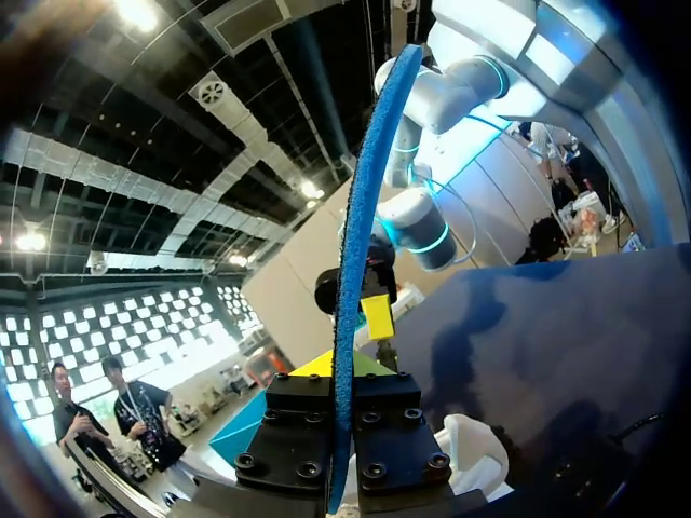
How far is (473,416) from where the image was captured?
0.740 feet

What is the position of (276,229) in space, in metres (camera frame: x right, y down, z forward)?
(-2.394, -1.265, 7.899)

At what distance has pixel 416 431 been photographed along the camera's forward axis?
0.181 feet

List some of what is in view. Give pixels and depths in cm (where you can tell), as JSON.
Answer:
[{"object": "shoe", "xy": [476, 453]}, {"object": "insole", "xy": [361, 227], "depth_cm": 6.7}]

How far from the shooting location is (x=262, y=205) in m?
7.279

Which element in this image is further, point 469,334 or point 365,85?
point 365,85

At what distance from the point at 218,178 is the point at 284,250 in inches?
157.72

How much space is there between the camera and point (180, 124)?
10.402 feet

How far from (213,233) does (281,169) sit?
3137mm

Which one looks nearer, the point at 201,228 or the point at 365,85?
the point at 365,85

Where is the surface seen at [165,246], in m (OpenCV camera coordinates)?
(-5.300, -0.536, 5.283)

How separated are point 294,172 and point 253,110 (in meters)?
2.646

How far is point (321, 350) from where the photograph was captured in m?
2.525

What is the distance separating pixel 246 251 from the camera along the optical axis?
8.152 m

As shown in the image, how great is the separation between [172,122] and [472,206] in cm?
543.1

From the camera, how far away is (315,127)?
5.676 m

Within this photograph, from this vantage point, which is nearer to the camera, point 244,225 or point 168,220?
point 168,220

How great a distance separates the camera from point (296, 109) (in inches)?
190.30
